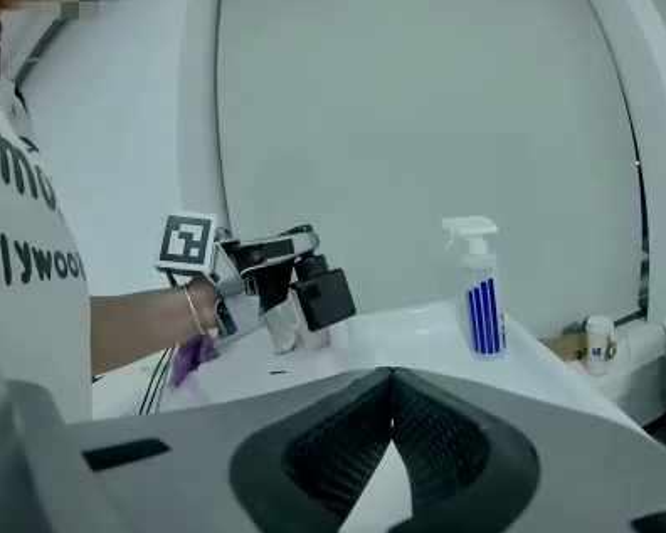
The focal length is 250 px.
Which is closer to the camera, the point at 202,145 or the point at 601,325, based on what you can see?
the point at 601,325

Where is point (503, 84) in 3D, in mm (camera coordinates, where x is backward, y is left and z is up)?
(-569, -515, 585)

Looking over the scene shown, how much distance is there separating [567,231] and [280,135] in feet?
3.30

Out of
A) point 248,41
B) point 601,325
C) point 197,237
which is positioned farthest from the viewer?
point 248,41

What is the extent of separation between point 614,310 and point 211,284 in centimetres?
124.9

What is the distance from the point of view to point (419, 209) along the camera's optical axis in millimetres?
709

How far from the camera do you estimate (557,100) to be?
0.53 metres

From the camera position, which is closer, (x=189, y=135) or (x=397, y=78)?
(x=397, y=78)

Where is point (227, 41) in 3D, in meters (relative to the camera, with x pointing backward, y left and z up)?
(-0.757, 0.447, 0.820)

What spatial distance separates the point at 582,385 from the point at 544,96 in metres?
0.88

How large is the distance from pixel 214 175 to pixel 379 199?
0.56 m

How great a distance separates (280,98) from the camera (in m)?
0.74

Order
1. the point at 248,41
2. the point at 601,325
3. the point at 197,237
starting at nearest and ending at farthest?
the point at 197,237 < the point at 601,325 < the point at 248,41

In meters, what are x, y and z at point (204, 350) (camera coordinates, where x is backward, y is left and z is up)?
(-0.644, 0.336, -0.216)

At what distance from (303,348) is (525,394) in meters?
0.45

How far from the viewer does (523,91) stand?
55.5 centimetres

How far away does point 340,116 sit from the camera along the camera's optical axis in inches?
28.03

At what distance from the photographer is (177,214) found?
0.27 metres

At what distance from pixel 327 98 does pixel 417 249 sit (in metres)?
0.56

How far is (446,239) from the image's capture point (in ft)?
2.32

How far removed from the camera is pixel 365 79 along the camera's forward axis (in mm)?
672

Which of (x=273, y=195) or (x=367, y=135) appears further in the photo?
(x=273, y=195)

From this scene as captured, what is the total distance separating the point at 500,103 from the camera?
1.921ft
